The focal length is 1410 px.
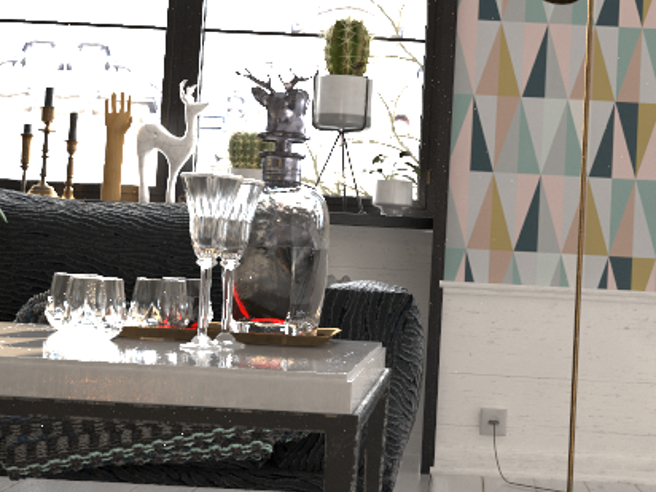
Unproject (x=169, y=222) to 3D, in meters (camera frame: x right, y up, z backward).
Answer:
(-0.38, 0.06, -3.43)

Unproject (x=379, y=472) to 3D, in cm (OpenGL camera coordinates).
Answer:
(8, -35, -220)

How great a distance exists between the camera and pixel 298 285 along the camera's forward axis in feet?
6.71

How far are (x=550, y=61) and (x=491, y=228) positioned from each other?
0.57 meters

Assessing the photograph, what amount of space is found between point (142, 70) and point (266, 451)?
33967 millimetres

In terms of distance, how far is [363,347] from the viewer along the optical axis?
80.5 inches

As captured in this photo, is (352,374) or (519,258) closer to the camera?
(352,374)

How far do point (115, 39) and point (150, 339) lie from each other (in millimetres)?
34976

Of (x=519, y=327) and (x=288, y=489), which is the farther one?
(x=519, y=327)

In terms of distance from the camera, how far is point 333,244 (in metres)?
4.77

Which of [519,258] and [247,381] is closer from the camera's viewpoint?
[247,381]

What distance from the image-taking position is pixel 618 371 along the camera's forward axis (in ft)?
14.4

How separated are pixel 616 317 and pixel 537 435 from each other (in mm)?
445

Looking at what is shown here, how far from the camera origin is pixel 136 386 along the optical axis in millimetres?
1541

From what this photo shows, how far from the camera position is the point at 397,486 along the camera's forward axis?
4.11 meters

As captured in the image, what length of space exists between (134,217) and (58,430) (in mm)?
809

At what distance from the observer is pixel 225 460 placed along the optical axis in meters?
2.81

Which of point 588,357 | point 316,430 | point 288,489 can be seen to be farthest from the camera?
point 588,357

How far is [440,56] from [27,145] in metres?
1.39

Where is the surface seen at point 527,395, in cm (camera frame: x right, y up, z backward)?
(63, -47, -442)

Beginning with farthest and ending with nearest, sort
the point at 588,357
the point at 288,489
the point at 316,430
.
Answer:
the point at 588,357 → the point at 288,489 → the point at 316,430

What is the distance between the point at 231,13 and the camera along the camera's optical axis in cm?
3590

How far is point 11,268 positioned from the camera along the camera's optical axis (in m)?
3.40
